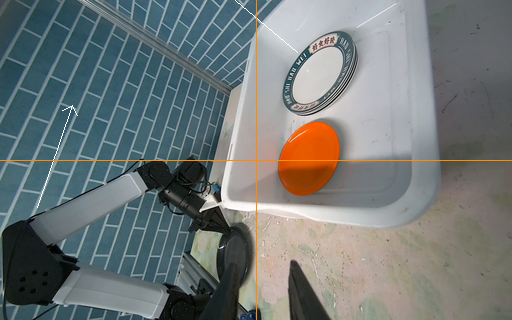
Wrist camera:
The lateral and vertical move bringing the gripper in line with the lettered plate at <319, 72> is 14.4 centimetres to the right and 8.3 centimetres up.
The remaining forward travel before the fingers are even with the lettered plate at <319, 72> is 40.8 centimetres.
